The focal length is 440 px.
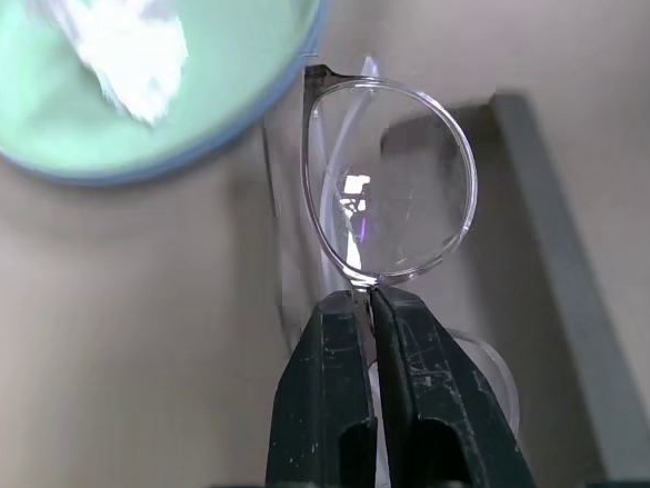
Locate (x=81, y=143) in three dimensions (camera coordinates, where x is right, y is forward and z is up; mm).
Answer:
(-111, 198, 46)

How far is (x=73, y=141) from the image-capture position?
0.651 feet

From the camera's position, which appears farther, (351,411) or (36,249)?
(36,249)

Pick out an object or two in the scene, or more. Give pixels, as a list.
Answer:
- wire-framed glasses (390,186)

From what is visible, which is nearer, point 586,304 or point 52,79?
point 586,304

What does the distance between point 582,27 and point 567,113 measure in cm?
4.2

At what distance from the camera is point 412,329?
7.6 cm

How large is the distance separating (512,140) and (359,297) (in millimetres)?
81

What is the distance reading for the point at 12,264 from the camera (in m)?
0.188

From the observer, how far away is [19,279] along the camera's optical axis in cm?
18.5

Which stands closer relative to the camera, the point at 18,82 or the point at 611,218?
the point at 611,218

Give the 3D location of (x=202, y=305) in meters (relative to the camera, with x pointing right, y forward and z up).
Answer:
(-0.048, 0.170, -0.024)

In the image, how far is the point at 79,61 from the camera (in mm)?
209

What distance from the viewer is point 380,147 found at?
127 mm

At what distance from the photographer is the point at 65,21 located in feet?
0.673

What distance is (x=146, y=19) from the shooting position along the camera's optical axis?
0.668ft

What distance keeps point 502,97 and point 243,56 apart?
11.1 cm

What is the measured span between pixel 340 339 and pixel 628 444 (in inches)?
3.79
